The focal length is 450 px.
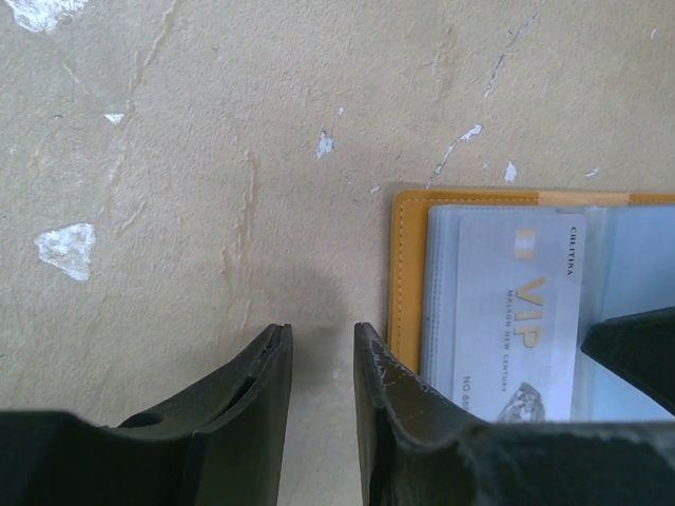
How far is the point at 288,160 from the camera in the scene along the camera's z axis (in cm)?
14.8

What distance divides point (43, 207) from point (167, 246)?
3.6cm

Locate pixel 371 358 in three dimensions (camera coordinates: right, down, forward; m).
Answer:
(0.008, 0.025, 0.106)

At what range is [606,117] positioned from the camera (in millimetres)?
174

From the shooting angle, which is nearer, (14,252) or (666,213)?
(14,252)

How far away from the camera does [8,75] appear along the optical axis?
0.417ft

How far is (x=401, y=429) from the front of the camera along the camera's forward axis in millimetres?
65

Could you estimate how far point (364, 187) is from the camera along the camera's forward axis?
0.510 ft

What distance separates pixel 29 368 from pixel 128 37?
4.10 inches

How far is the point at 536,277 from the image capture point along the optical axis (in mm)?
164

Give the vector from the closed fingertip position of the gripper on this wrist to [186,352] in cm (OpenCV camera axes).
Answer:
(-4.5, 0.6, 0.1)

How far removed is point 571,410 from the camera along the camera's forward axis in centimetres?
18.0

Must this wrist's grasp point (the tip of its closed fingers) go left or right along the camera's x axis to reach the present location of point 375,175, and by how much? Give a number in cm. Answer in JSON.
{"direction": "right", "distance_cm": 1.8}

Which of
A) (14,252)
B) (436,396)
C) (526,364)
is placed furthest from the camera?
(526,364)

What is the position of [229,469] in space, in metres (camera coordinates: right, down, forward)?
(-0.016, 0.031, 0.065)

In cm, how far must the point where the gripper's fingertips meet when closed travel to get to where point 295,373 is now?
2.2

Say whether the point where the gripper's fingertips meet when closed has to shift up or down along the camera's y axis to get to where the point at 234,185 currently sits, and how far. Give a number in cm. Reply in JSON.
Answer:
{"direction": "up", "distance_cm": 4.8}

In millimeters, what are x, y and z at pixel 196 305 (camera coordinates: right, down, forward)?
(-46, 17, 148)

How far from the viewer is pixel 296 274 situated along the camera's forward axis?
15.4 centimetres

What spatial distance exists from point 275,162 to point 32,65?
7.3cm

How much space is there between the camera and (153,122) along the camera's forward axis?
13.7cm

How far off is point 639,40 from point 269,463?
0.652 feet

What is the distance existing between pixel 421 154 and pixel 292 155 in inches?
1.78

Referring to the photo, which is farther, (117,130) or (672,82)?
(672,82)

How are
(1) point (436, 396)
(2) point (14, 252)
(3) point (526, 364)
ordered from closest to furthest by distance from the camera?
(1) point (436, 396) → (2) point (14, 252) → (3) point (526, 364)
